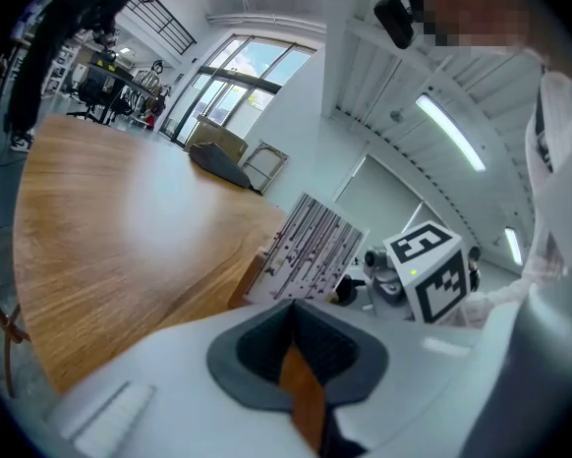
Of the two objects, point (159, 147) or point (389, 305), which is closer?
point (389, 305)

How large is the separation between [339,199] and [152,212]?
3.11 m

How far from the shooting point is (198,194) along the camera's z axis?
1.097ft

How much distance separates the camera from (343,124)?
2.52 m

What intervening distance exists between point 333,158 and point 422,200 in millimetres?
2256

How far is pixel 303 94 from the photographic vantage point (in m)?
2.49

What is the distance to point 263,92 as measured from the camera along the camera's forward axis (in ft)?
9.58

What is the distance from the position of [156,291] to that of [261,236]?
263 mm

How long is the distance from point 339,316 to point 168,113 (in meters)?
5.89

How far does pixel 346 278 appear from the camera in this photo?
0.550ft

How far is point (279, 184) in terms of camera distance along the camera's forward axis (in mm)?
2898

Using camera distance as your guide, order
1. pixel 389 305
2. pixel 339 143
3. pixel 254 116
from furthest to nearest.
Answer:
pixel 254 116 > pixel 339 143 > pixel 389 305

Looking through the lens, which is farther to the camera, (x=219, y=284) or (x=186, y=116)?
(x=186, y=116)

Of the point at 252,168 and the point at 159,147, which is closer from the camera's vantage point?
the point at 159,147

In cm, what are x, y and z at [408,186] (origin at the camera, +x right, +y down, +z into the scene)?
(261.4, -90.9, 257.0)

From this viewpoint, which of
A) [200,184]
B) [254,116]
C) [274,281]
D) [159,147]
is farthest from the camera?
[254,116]

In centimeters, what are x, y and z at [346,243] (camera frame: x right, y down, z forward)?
(6.6, 1.6, 15.4)

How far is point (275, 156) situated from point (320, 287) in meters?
3.02

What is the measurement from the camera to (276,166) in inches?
108.67

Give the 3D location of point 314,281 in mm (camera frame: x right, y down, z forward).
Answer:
(31, 56, 151)

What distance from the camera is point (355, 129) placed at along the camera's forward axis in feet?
8.21

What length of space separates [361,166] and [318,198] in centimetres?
326.0

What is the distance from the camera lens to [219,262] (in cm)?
18.3
